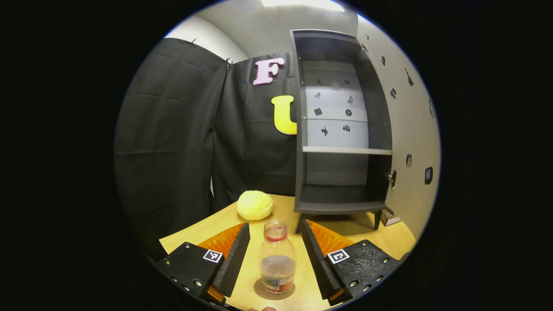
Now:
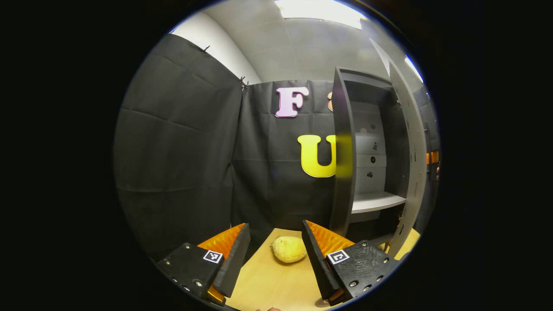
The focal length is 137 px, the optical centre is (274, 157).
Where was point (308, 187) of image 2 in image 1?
[282, 144]
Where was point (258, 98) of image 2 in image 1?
[239, 72]
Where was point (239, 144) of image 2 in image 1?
[222, 112]
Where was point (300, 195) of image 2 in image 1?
[274, 153]
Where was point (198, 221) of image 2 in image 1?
[181, 181]
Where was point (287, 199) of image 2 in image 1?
[262, 158]
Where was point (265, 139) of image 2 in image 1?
[243, 104]
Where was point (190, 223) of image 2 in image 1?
[174, 183]
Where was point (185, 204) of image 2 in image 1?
[170, 163]
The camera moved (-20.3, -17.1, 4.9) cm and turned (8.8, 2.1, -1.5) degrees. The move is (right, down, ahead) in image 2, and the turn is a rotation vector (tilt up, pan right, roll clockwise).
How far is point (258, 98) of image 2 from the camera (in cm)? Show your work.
Match in image 1: (239, 72)
Lens distortion: too large to triangulate
Estimated depth ≈ 109.8 cm
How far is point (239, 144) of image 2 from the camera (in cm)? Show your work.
Match in image 1: (222, 112)
Lens distortion: too large to triangulate
Estimated depth ≈ 103.8 cm
